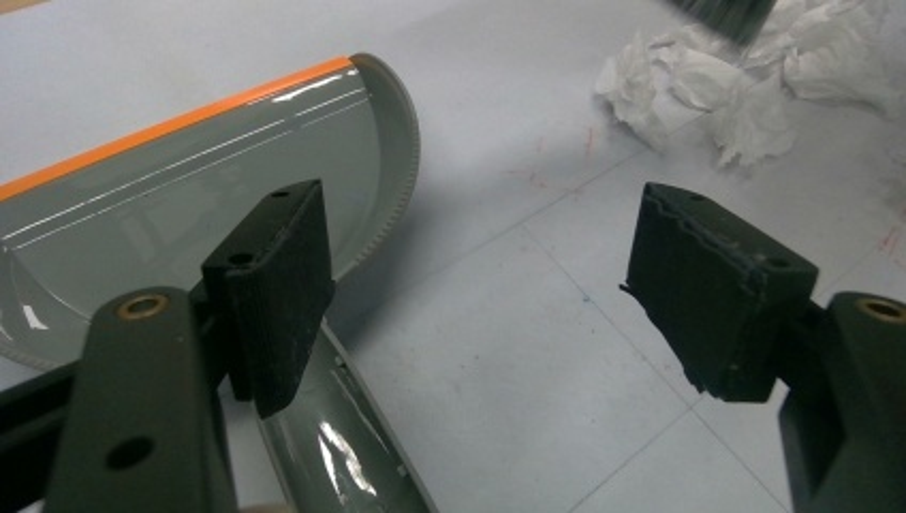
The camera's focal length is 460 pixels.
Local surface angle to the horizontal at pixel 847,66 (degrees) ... 6
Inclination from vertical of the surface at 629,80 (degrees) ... 88
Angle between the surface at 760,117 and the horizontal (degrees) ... 4
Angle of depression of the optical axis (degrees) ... 58
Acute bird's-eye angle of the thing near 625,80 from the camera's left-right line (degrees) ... 85
